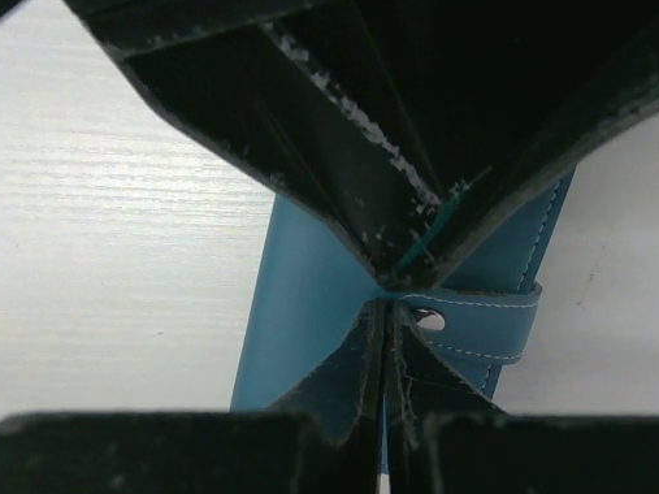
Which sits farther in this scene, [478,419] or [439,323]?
[439,323]

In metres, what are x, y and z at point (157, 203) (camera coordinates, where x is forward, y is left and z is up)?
(0.170, 0.049, 0.013)

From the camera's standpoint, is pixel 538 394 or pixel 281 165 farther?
pixel 538 394

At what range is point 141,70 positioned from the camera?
0.231ft

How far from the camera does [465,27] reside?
0.065m

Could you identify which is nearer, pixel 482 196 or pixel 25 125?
pixel 482 196

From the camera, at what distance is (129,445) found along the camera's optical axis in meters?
0.034

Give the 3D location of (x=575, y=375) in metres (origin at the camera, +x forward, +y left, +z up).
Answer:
(0.177, -0.081, -0.042)

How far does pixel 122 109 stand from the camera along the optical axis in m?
0.164

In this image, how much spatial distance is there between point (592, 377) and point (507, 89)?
0.139 meters

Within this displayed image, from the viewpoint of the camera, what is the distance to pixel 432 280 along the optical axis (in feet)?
0.372

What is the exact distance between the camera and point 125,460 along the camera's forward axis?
34 mm

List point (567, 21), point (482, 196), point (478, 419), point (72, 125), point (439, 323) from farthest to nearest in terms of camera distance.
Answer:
point (72, 125) → point (439, 323) → point (482, 196) → point (567, 21) → point (478, 419)

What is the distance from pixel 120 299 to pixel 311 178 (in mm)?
106

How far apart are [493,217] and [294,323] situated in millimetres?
89

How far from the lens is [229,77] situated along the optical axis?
0.079 m

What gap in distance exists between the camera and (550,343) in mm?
174

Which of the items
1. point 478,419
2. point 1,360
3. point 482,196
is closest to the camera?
point 478,419

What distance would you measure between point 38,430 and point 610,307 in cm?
17.2

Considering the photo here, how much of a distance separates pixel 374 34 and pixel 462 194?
0.031m

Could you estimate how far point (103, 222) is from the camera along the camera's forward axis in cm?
17.3

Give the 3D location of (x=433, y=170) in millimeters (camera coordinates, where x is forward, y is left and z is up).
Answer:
(88, -17, 12)

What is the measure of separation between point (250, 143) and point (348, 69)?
2.1 cm
